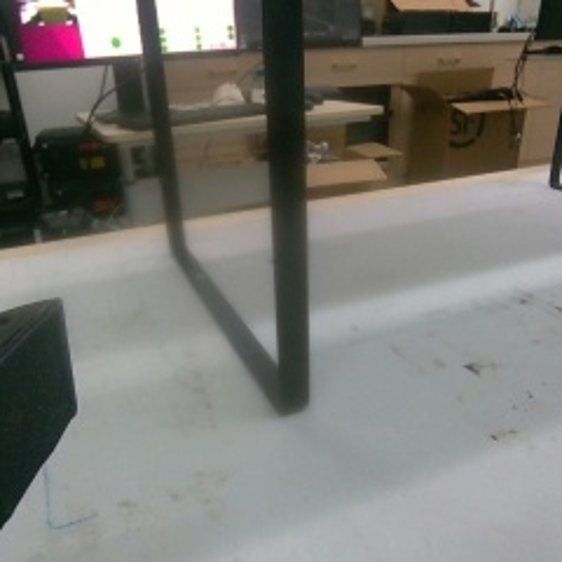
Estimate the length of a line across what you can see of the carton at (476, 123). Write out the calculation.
Real span ≈ 48.4 cm
Endpoints: (412, 126), (522, 121)
Apparent span = √((522 - 412)² + (126 - 121)²) = 110 px
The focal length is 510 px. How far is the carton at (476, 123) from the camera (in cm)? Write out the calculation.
Depth = focal length · real span / apparent span = 510 · 48.4 / 110 = 224.4 cm
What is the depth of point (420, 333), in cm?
24.5
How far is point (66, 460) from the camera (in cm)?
17.7
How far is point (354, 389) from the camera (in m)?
0.21
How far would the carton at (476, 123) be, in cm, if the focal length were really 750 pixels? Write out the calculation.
Depth = focal length · real span / apparent span = 750 · 48.4 / 110 = 330.0 cm
